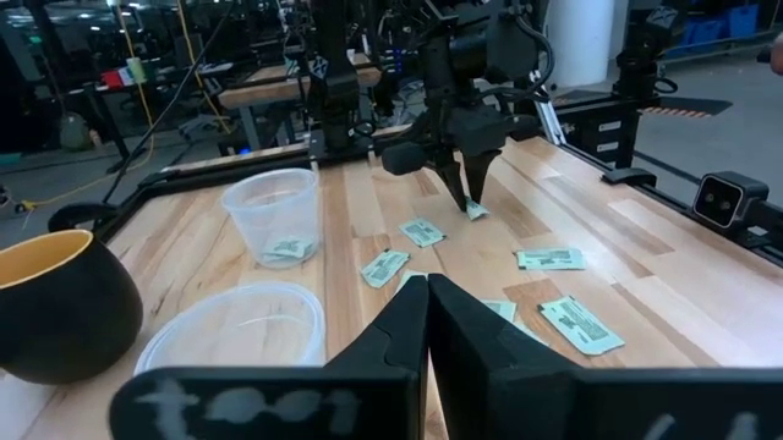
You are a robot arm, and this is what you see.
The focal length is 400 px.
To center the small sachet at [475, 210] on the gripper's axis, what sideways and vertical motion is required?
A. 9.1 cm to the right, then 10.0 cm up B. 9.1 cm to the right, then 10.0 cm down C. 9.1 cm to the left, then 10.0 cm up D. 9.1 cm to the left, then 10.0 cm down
B
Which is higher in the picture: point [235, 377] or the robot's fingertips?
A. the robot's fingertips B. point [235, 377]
A
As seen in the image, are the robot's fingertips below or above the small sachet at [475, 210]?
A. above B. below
B
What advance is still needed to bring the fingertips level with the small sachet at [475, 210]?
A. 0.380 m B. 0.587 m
A
